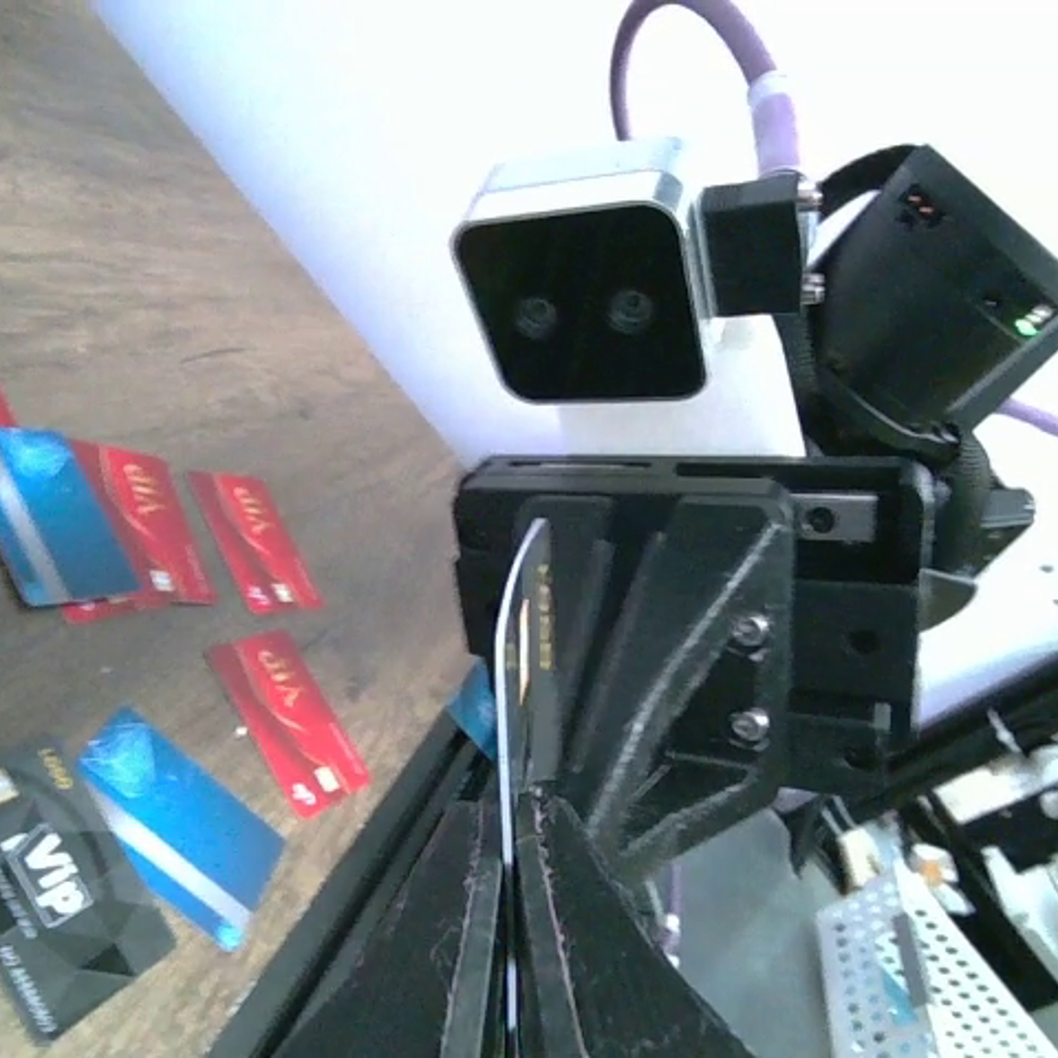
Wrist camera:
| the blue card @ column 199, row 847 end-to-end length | 0.08 m |
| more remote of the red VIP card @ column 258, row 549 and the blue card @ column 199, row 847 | the red VIP card |
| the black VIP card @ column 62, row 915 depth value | 0.27 m |
